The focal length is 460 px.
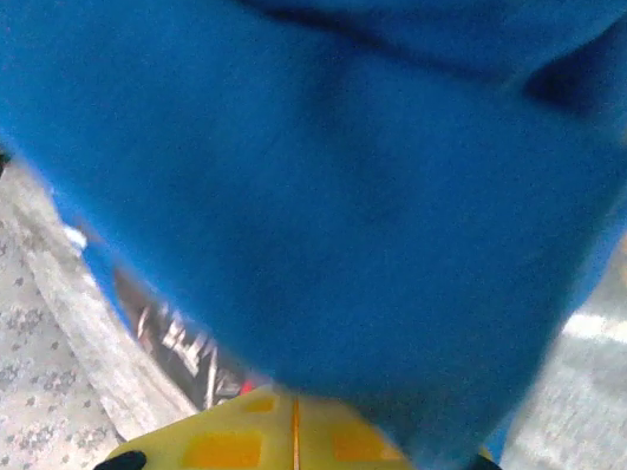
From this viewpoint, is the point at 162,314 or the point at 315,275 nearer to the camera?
the point at 315,275

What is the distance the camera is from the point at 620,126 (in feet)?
0.266

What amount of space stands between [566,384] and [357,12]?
10.2cm

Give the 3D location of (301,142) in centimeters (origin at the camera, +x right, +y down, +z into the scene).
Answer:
(-0.2, -1.6, 7.9)

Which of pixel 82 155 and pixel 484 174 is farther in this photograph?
pixel 82 155

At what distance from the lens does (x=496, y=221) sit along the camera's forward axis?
0.234 feet

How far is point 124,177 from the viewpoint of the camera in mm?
89

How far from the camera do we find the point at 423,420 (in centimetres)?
7.1

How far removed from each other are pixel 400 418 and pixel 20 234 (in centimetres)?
61.0

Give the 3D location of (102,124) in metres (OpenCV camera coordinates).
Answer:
(-0.044, -0.023, 0.092)

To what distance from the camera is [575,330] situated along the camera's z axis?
110mm

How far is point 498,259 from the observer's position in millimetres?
70

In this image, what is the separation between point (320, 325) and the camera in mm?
75

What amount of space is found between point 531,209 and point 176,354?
170 millimetres

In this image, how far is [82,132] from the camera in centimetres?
9.4

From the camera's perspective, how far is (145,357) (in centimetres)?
39.1

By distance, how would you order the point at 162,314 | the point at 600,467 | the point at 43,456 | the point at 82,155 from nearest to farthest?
1. the point at 82,155
2. the point at 600,467
3. the point at 162,314
4. the point at 43,456

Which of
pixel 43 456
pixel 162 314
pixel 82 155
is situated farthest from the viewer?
pixel 43 456

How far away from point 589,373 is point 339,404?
0.235 feet

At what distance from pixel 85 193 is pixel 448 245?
0.235 feet

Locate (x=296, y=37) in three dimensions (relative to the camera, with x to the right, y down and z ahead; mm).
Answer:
(-3, -35, 82)

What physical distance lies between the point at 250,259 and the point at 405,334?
0.092 feet

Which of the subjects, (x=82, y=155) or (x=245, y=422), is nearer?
(x=245, y=422)
